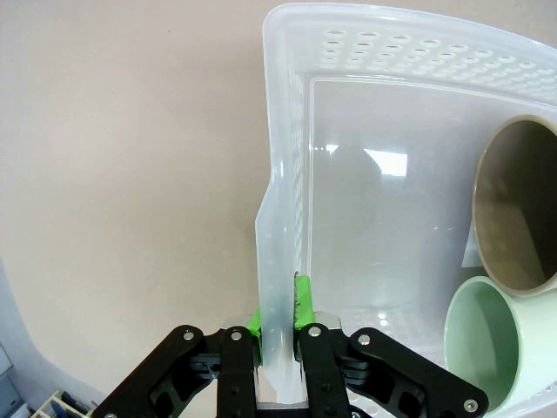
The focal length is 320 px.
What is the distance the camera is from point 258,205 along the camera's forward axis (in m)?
0.225

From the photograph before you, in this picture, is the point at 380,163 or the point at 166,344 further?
the point at 380,163

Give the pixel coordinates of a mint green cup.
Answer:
(496,347)

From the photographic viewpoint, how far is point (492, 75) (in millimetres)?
141

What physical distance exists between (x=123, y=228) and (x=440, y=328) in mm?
290

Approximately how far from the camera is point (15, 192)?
0.289 meters

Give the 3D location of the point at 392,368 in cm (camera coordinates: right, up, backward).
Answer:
(3.5, -4.8, -8.5)

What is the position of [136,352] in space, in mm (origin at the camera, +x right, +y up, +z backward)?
(-163, -159, -312)

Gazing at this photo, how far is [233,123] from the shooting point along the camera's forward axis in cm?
21.0

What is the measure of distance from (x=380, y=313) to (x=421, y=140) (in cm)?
13.4

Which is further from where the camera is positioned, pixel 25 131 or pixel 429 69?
pixel 25 131

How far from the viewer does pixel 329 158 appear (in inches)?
7.84

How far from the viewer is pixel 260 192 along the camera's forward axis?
0.221 meters

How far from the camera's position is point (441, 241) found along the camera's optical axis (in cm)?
20.4

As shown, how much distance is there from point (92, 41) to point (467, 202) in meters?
0.326

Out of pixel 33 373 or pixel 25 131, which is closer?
pixel 25 131

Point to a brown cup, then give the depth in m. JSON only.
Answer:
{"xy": [519, 204], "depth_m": 0.174}

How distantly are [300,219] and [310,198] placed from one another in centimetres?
1.5

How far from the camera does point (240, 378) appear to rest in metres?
0.085

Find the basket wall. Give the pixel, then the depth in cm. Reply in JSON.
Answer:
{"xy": [284, 217], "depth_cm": 11.6}
